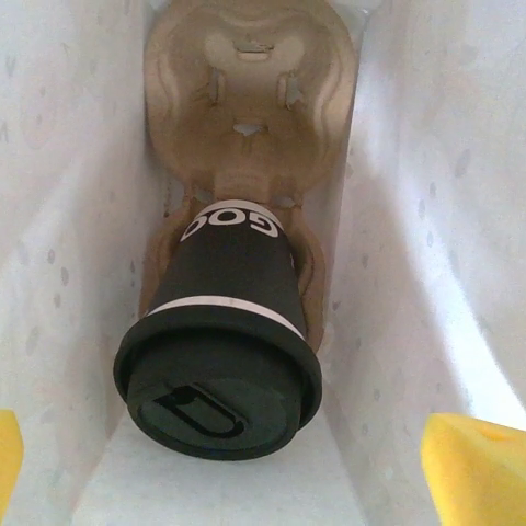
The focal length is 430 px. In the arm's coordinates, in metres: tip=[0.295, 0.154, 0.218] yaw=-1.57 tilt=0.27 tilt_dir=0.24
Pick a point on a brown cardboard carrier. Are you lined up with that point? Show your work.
Brown cardboard carrier: at (249, 81)
Where the gripper would land: (234, 334)
Offset right in the picture ≈ 0.004 m
Offset up in the picture ≈ 0.114 m
Picture right, in the arm's axes = (cos(yaw), sin(yaw)) = (cos(-1.57), sin(-1.57)) = (0.001, -1.000)
Picture up, in the arm's axes = (-sin(yaw), cos(yaw)) = (1.000, 0.001)
Move = offset right × picture right + offset up × picture up = 0.004 × (0.001, -1.000) + 0.114 × (1.000, 0.001) = (0.114, -0.004) m
Goal = tip + move = (0.295, 0.154) + (0.114, -0.004) = (0.409, 0.150) m
Distance to move = √(0.114² + (-0.004)²) = 0.114 m
Lined up (within 0.02 m)? 0.114 ≥ 0.02, so no
